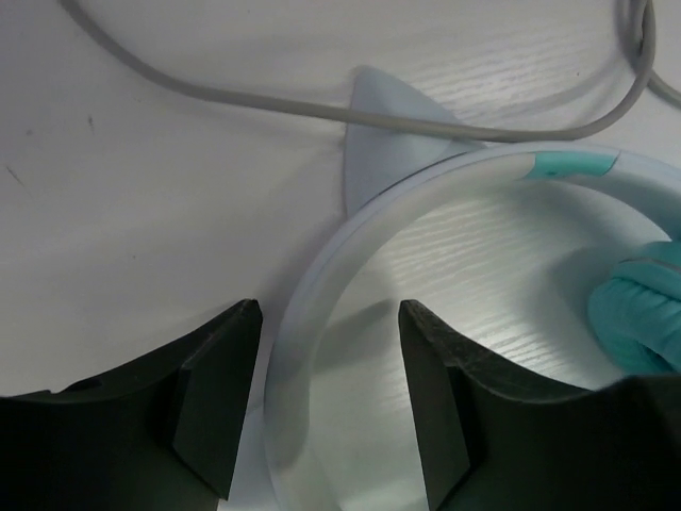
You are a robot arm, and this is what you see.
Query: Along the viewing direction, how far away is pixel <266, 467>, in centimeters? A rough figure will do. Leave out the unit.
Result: 16
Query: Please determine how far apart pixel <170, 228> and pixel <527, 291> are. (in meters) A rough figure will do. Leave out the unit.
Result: 0.13
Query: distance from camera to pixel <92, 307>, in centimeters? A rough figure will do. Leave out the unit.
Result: 14
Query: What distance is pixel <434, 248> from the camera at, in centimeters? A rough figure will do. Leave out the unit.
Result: 15
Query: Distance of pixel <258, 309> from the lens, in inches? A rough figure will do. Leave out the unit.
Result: 6
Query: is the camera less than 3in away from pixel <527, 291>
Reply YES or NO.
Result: NO
